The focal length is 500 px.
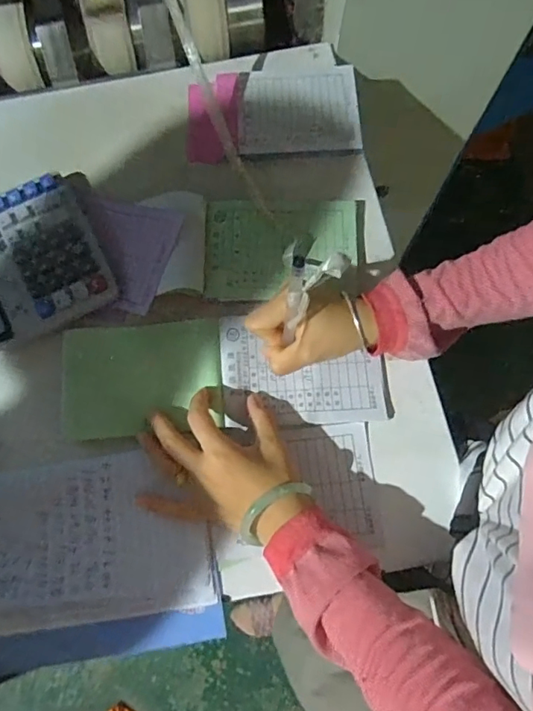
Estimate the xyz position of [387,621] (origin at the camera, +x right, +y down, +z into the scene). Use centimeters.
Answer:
(7.8, 17.6, 32.7)

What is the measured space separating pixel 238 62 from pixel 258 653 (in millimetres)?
1203

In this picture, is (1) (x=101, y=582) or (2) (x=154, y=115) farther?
(2) (x=154, y=115)

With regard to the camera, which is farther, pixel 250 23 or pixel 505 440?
pixel 250 23

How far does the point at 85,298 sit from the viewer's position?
454mm

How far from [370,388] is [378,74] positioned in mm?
414

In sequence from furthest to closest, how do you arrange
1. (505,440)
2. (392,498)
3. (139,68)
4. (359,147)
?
(139,68) > (359,147) > (392,498) > (505,440)

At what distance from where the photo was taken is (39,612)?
1.247 ft

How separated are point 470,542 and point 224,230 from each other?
34.1cm

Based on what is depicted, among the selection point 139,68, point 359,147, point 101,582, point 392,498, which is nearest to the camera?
point 101,582

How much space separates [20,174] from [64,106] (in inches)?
3.60

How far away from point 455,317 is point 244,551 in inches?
10.29

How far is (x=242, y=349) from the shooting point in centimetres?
45.9

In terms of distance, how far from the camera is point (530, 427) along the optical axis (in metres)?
0.31

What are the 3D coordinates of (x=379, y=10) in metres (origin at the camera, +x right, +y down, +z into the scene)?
(0.117, -0.366, 0.564)

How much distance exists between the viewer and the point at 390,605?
13.41 inches

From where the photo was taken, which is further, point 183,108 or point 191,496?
point 183,108

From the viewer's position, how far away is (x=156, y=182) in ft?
1.72

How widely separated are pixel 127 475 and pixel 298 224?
0.946 feet

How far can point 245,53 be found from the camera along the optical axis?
1.985 feet

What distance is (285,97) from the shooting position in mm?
549

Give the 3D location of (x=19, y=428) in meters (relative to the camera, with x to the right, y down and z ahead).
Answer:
(-0.225, 0.067, 0.428)

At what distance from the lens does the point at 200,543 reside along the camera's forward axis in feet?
1.34
